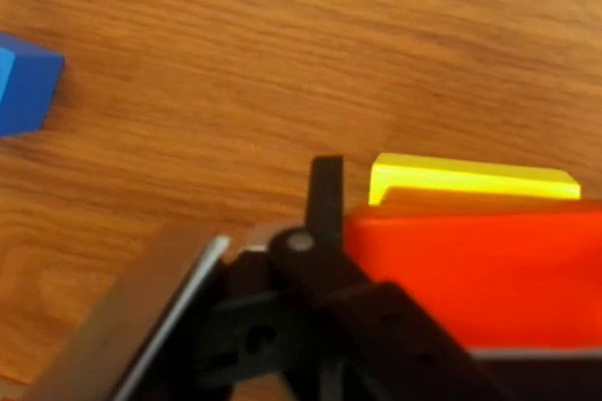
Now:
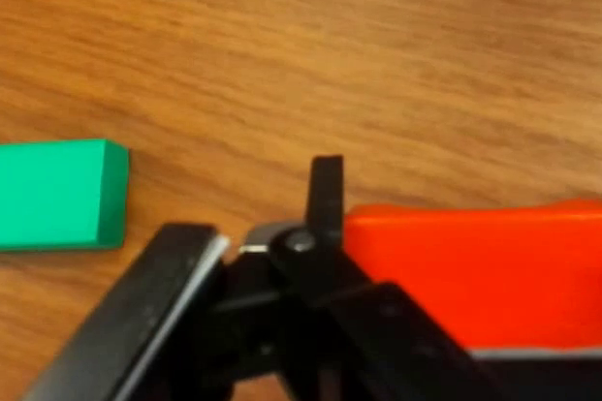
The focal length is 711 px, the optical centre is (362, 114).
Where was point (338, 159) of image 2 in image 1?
on the gripper
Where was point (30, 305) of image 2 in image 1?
out of view
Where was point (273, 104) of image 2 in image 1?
out of view
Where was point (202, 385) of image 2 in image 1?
on the gripper
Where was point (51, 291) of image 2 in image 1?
out of view
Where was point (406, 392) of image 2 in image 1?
on the gripper
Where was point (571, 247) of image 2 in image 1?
moved
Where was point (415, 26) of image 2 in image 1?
out of view
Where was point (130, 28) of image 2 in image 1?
out of view
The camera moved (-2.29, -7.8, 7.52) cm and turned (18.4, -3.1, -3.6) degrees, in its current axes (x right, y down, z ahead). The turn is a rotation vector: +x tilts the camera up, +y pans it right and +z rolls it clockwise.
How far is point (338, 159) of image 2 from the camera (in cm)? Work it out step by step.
Same point in image 1: it moves with the camera, so can't triangulate
Depth ≈ 15.5 cm
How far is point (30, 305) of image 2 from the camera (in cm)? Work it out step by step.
Same point in image 1: out of view, so can't triangulate
Depth ≈ 20.3 cm
